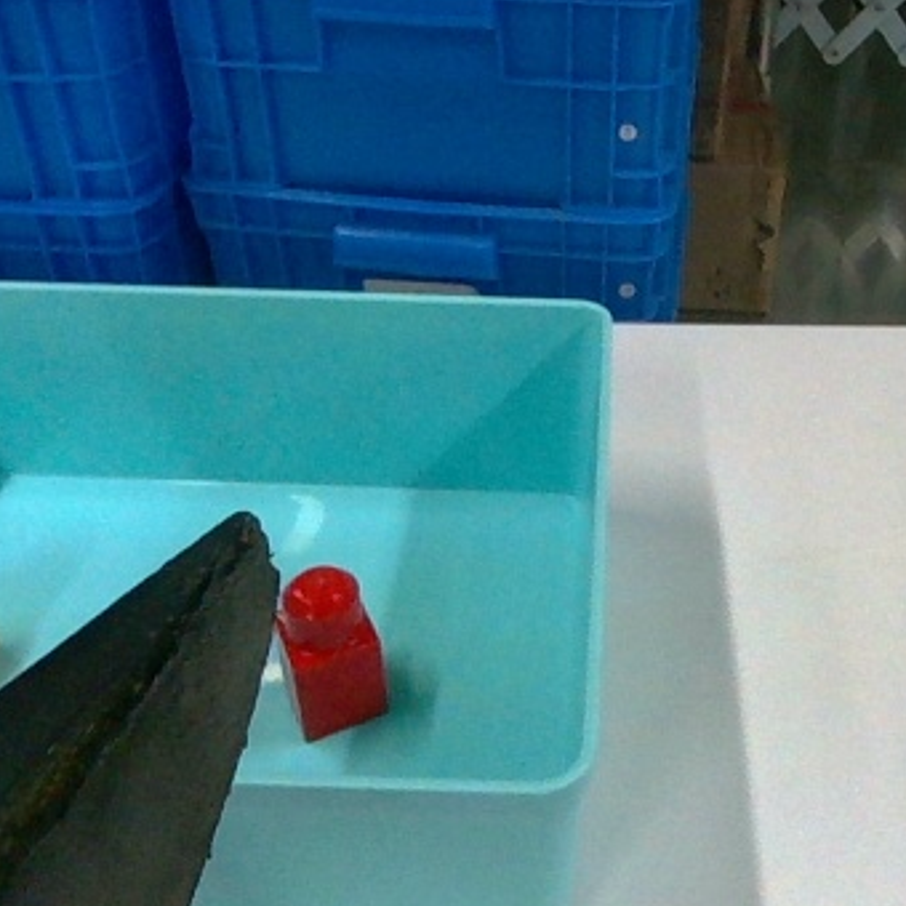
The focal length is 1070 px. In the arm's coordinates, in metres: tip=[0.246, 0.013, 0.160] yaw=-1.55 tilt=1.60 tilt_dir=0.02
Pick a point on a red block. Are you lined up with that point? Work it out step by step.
Red block: pixel (331, 648)
Going straight down, the gripper lands: below the picture
Gap right in the picture ~ -0.099 m
Gap up in the picture ~ 0.185 m
Picture right, in the arm's axes = (cos(yaw), sin(yaw)) = (cos(-1.55), sin(-1.55)) = (0.021, -1.000)
Picture up, in the arm's axes = (-sin(yaw), cos(yaw)) = (1.000, 0.021)
Move = gap right * picture right + gap up * picture up = -0.099 * (0.021, -1.000) + 0.185 * (1.000, 0.021) = (0.183, 0.103) m
Target = tip + move = (0.246, 0.013) + (0.183, 0.103) = (0.429, 0.116) m
Distance to move = sqrt(0.183**2 + 0.103**2) = 0.210 m
Lined up (within 0.02 m)? 0.210 >= 0.02, so no
